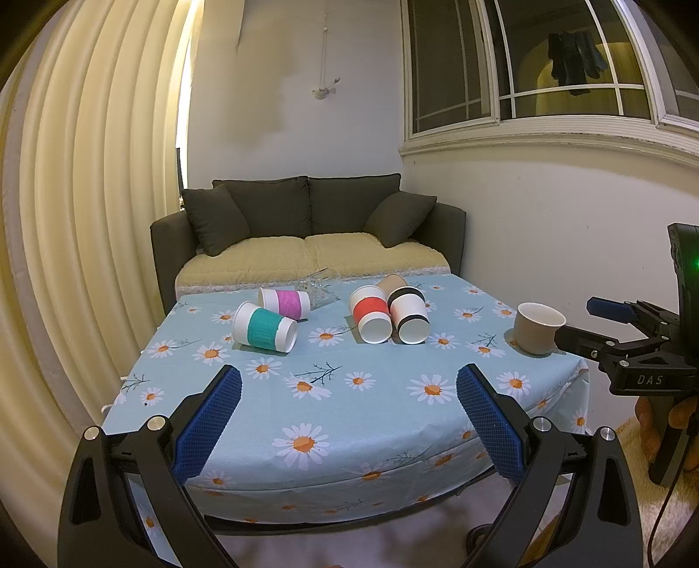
What's the extra depth of the dark sofa at (306, 227) beyond the wall at (546, 227)?
Answer:
765 mm
From this vantage point, how far off is the red-banded cup at (370, 315)?
Answer:
435 mm
How far away from the viewer does the pink-banded cup at (285, 302) sit?
Answer:
481 mm
